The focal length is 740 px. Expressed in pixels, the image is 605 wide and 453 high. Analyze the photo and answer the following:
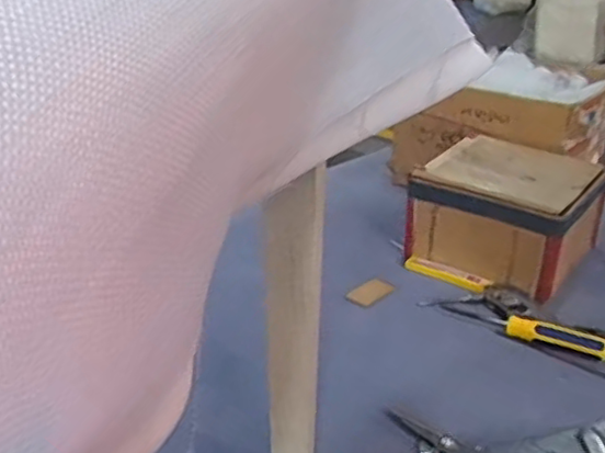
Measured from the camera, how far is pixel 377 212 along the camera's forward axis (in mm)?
1213

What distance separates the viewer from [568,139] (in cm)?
107.8

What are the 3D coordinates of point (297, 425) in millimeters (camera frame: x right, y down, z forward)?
(-4, 161, 602)

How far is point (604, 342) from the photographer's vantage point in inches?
33.07

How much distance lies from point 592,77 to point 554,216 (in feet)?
1.30

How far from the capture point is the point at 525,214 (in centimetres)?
90.5

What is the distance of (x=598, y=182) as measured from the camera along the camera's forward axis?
95.5 centimetres

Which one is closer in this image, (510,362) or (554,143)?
(510,362)

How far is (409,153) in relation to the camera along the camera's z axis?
1.23m

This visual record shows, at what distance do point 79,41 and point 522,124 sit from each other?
2.560 ft

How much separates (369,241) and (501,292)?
20.7 cm

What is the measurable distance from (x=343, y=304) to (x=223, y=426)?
0.776 feet

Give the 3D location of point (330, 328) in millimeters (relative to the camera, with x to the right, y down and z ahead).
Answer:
(32, 118, 851)

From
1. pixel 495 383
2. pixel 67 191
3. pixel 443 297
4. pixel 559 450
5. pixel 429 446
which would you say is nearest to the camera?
pixel 559 450

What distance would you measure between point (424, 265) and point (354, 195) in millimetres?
226

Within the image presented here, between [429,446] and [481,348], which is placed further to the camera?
[481,348]

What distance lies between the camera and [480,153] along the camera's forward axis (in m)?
1.07

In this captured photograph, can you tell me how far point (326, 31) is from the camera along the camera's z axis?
16.26 inches

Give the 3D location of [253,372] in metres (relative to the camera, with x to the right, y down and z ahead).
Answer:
(-0.052, 0.157, 0.796)

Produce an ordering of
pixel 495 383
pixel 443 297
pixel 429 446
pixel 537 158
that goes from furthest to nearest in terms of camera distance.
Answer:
pixel 537 158 → pixel 443 297 → pixel 495 383 → pixel 429 446

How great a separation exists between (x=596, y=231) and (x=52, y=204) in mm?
815

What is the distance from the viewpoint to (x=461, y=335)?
2.888ft

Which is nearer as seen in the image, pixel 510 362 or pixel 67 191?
pixel 67 191
